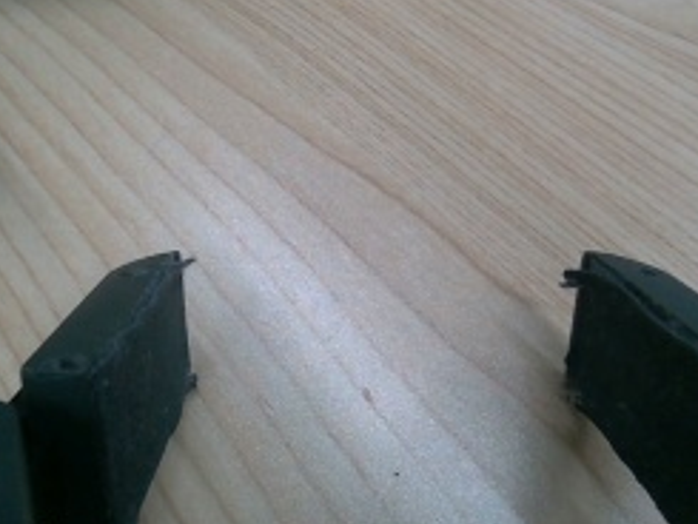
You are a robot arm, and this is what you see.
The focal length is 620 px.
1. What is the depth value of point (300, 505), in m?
0.094
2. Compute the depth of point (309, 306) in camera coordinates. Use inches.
4.4
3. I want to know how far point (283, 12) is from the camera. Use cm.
15.1
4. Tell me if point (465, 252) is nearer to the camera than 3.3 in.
no
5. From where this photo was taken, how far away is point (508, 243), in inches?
4.7
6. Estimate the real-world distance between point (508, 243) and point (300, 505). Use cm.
6.1
